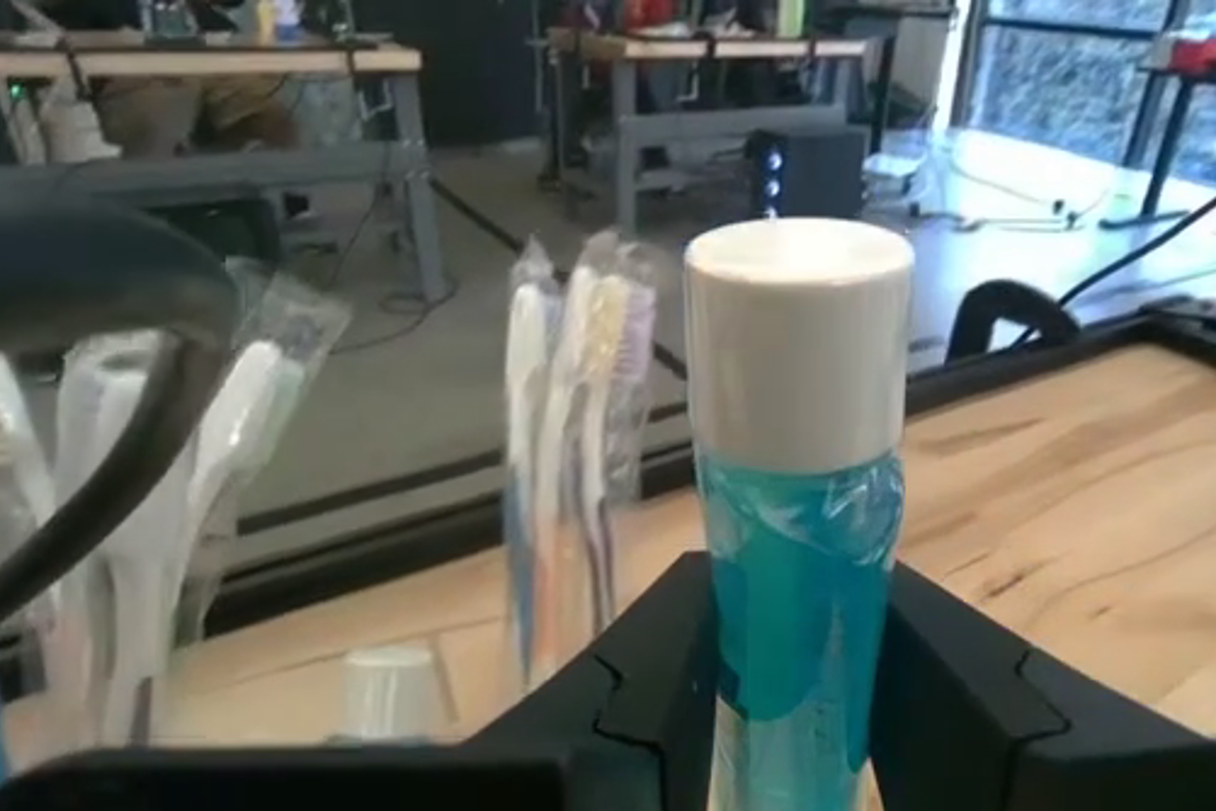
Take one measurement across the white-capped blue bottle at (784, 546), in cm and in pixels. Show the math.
True span ≈ 1.9 cm
Opposite edges: (709, 546), (894, 546)
Apparent span = 894 - 709 = 185 px
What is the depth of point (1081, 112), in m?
4.59
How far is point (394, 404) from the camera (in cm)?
227.9
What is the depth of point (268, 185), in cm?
252.1
